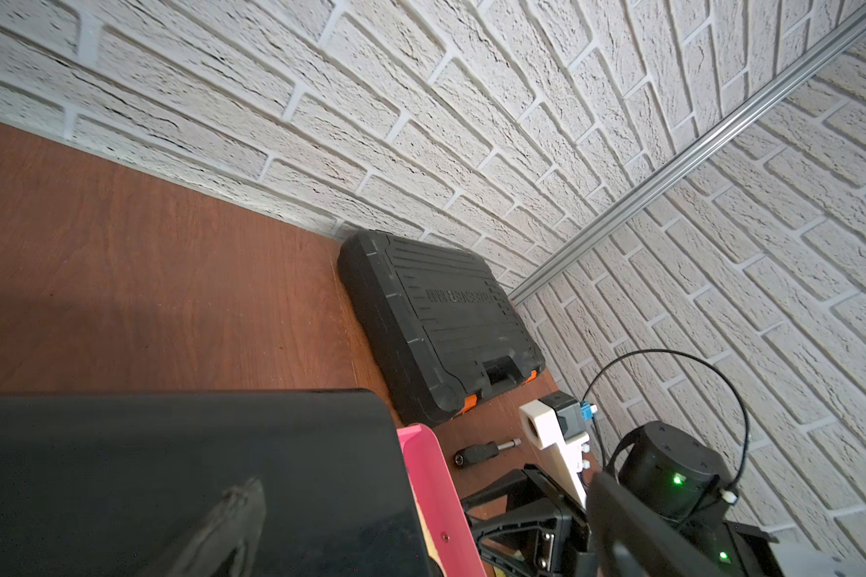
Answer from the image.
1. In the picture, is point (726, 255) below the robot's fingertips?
No.
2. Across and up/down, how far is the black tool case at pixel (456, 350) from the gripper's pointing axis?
3.9 cm right, 17.3 cm down.
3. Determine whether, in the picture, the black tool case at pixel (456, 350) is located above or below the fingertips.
Above.
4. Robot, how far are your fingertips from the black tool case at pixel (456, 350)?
About 35.7 cm.
